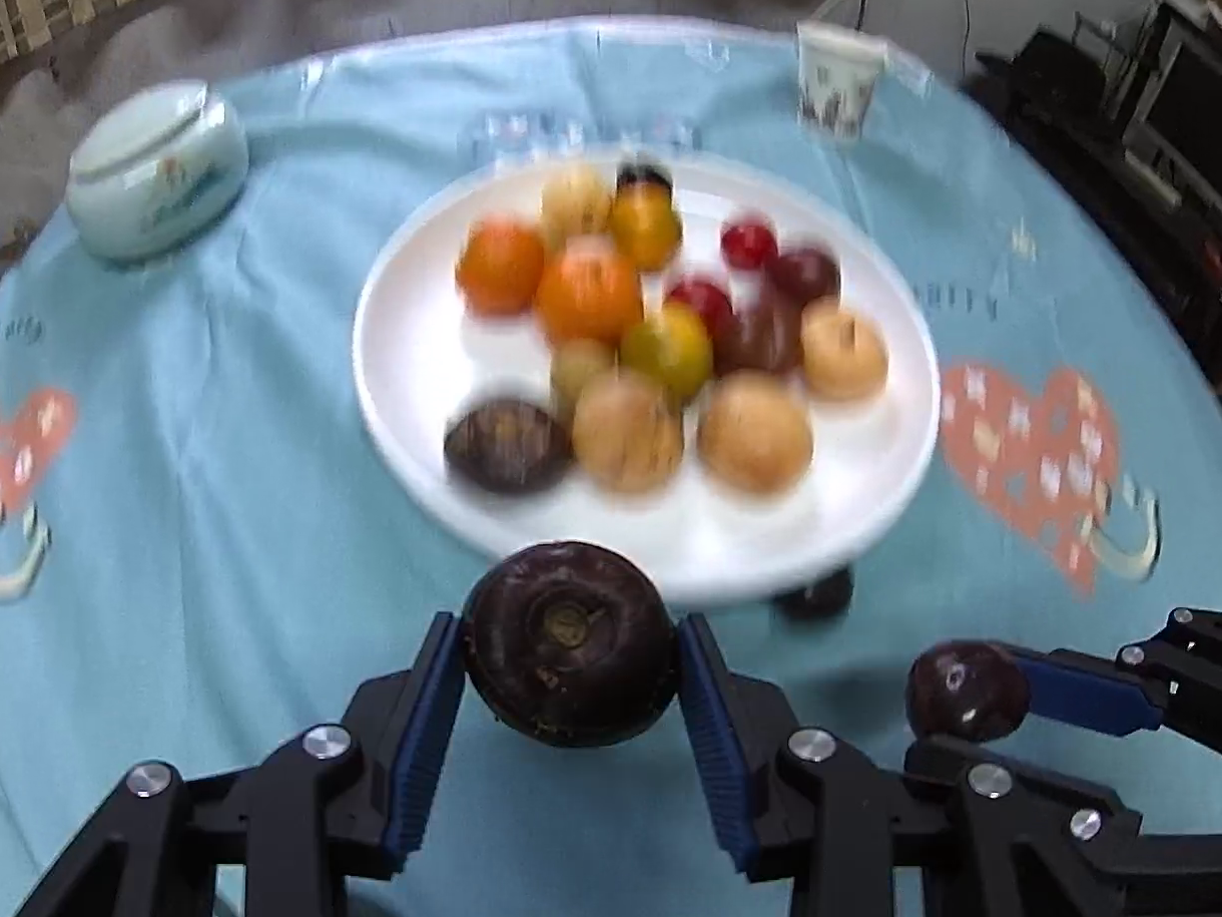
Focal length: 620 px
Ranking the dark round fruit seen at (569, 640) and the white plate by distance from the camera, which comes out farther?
The white plate.
